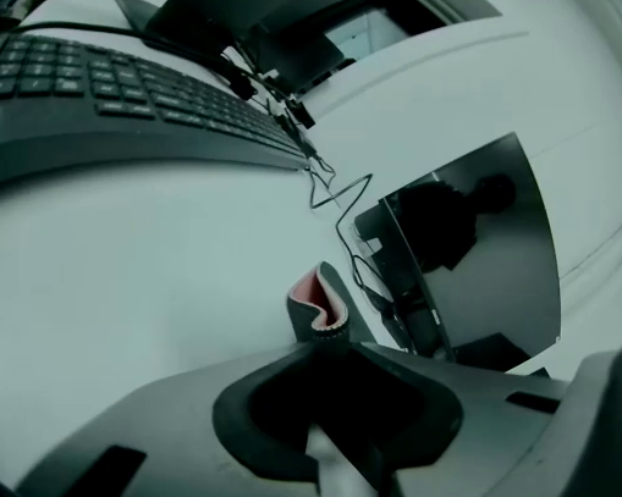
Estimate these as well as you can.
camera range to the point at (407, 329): 420 mm.
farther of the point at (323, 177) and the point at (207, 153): The point at (323, 177).
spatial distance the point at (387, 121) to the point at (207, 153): 587 mm.
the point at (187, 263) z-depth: 98 mm.
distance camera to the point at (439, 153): 462 mm.
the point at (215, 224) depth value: 129 mm.
